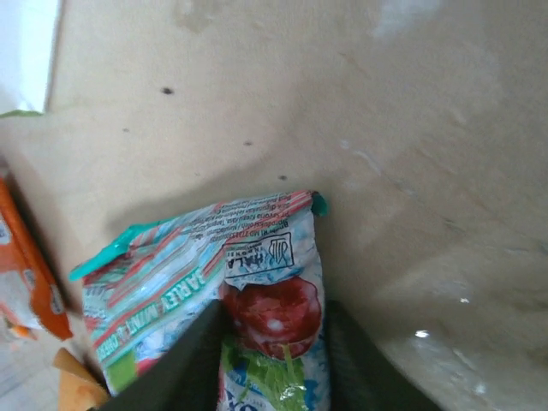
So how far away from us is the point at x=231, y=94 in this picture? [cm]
9.0
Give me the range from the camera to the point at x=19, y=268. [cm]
23.4
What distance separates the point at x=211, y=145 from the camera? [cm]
10.2
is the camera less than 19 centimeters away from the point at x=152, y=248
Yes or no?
yes
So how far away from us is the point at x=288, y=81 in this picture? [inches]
3.1
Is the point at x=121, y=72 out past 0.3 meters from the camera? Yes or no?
no
